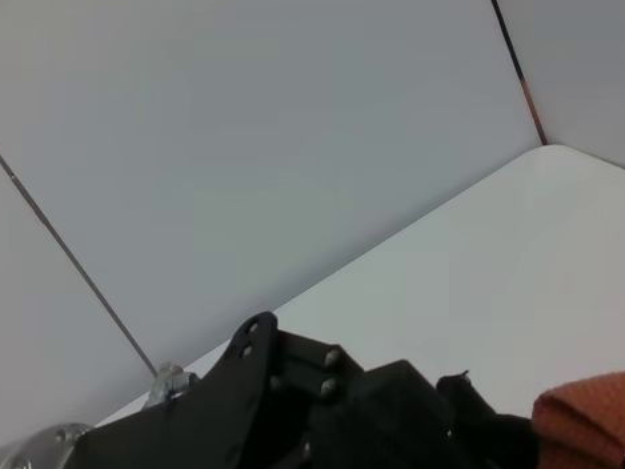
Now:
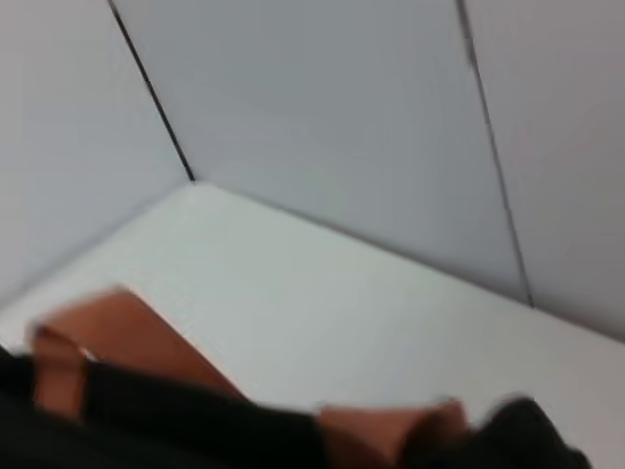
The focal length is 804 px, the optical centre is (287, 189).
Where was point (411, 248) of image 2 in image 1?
out of view
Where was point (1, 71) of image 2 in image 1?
[348, 12]
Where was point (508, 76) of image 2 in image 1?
out of view
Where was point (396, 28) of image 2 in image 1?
out of view
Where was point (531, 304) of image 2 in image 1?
out of view
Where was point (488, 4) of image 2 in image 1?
out of view
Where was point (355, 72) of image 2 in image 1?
out of view
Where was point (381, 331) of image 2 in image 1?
out of view
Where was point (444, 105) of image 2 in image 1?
out of view
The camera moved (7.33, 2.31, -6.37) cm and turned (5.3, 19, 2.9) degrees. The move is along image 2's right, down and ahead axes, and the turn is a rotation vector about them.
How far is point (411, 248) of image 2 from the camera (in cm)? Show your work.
In image 1: out of view, so can't triangulate
Estimated depth ≈ 57.1 cm
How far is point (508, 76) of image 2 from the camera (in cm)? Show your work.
In image 1: out of view, so can't triangulate
Estimated depth ≈ 39.1 cm
